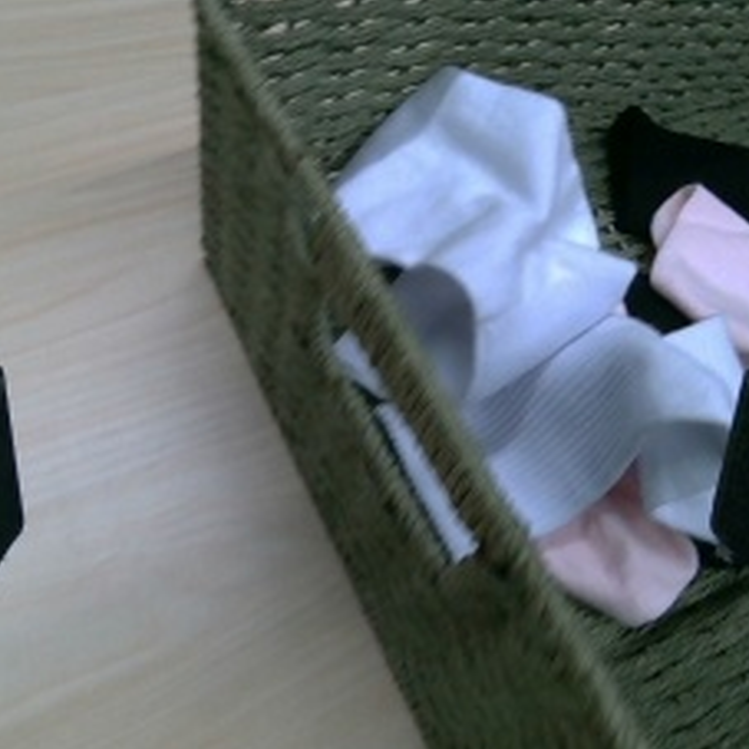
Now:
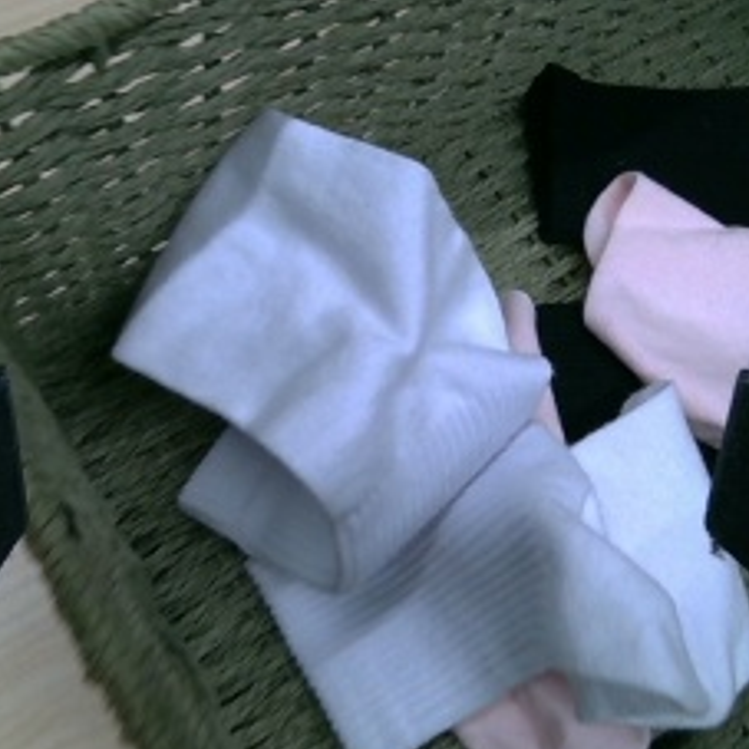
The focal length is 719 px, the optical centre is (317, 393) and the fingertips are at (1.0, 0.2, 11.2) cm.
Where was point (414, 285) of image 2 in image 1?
[546, 179]
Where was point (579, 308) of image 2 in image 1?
[646, 272]
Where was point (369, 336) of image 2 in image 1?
[511, 210]
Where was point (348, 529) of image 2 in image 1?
[486, 333]
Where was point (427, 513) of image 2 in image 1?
[537, 354]
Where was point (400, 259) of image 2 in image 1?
[539, 161]
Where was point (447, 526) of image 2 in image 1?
[548, 373]
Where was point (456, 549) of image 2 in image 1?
[556, 389]
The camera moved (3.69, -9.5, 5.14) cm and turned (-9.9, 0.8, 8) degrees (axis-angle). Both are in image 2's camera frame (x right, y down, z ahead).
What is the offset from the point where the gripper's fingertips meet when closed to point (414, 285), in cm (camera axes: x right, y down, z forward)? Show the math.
Same point in image 1: (546, 179)
Lens distortion: small
With the camera's turn undone = (546, 179) rotated by (9.9, -0.8, -8) degrees = (508, 4)
Shift in y = 4 - 285 = -281 px
Pixels from centre = 4 - 393 = -389 px
Depth = (focal length × move down - pixels from centre × move ahead) / shift = (719 × (-9.5) - (-389) × 5.14) / (-281) = (-6830.5 - (-1999.46)) / (-281) = -4831.04 / (-281) = 17.2 cm
Right of the camera = (x - centre x) × depth / focal length = (414 - 317) × 17.2 / 719 = 2.3 cm
Down from the camera = (y - centre y) × depth / focal length = (285 - 393) × 17.2 / 719 = -2.6 cm
From the fingertips = (right, down, depth) - fingertips = (2.3, -2.6, 17.2) - (1.0, 0.2, 11.2) = (1.3, -2.8, 6.0) cm
Between the fingers? no
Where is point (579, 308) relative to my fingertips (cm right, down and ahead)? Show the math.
Same point in image 1: (646, 272)
Lens distortion: small
With the camera's turn undone = (646, 272) rotated by (9.9, -0.8, -8) degrees = (621, 94)
Shift in y = 94 - 308 = -214 px
Pixels from centre = 94 - 393 = -299 px
Depth = (focal length × move down - pixels from centre × move ahead) / shift = (719 × (-9.5) - (-299) × 5.14) / (-214) = (-6830.5 - (-1536.86)) / (-214) = -5293.64 / (-214) = 24.7 cm
Right of the camera = (x - centre x) × depth / focal length = (579 - 317) × 24.7 / 719 = 9.0 cm
Down from the camera = (y - centre y) × depth / focal length = (308 - 393) × 24.7 / 719 = -2.9 cm
From the fingertips = (right, down, depth) - fingertips = (9.0, -2.9, 24.7) - (1.0, 0.2, 11.2) = (8.0, -3.1, 13.5) cm
Between the fingers? no
